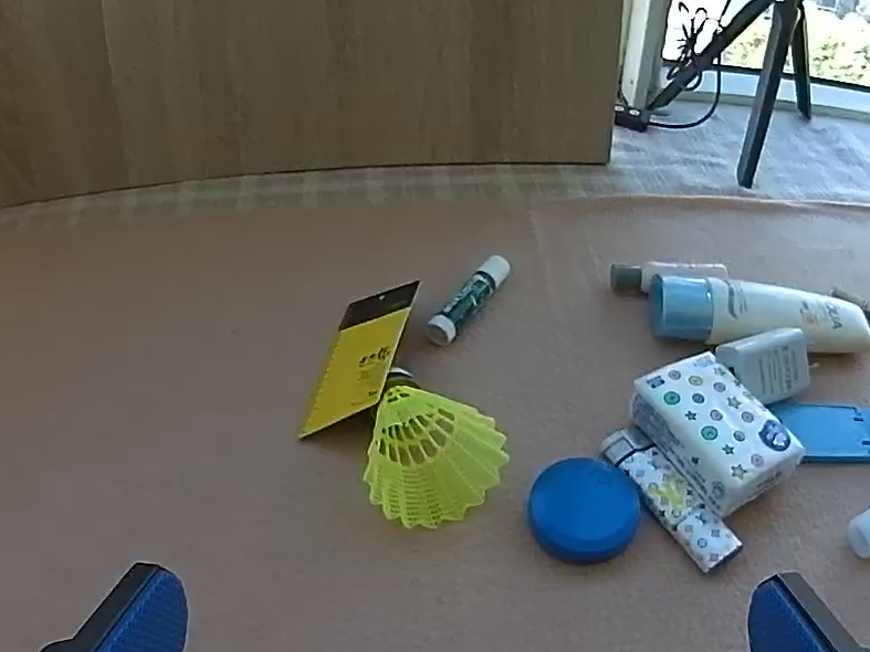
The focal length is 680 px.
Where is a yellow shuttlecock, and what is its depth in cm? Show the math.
Location: (438, 456)
Endpoints: (401, 524), (458, 403)
Apparent size = sqrt((458 - 401)**2 + (524 - 403)**2) = 134 px
Physical size ~ 6.0 cm
Depth = focal length * physical size / apparent size = 680 * 6.0 / 134 = 30.4 cm
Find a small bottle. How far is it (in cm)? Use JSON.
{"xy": [443, 327], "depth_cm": 36.5}
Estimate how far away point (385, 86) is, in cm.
46.2
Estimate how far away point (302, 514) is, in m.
0.301
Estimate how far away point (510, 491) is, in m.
0.313
